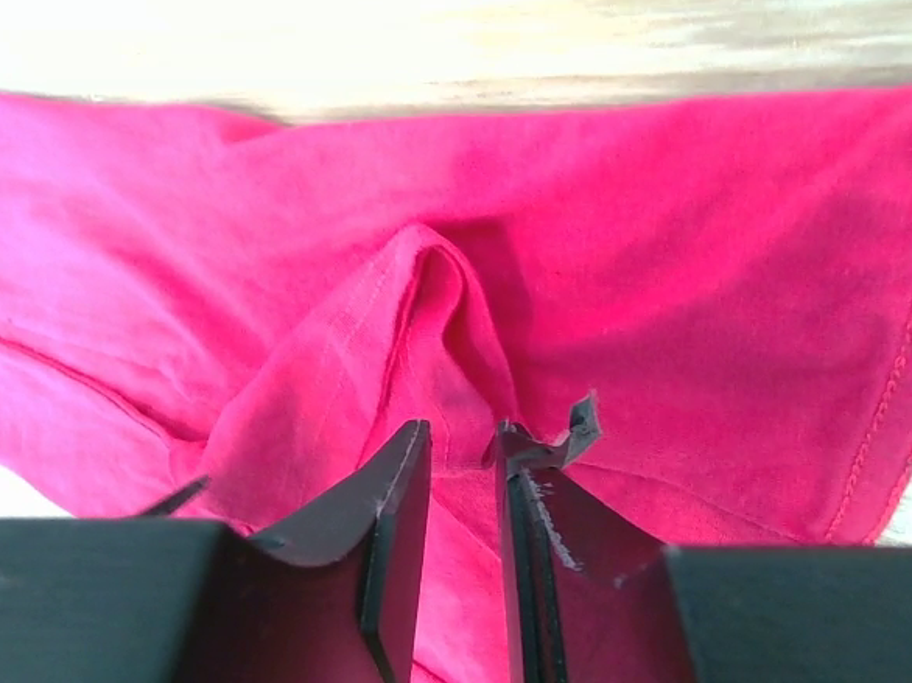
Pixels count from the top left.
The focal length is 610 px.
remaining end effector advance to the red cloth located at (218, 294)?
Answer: Approx. 3.0 inches.
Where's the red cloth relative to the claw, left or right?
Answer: Left.
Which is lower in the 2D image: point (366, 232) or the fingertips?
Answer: The fingertips.
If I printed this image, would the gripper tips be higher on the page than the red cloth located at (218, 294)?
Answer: No.
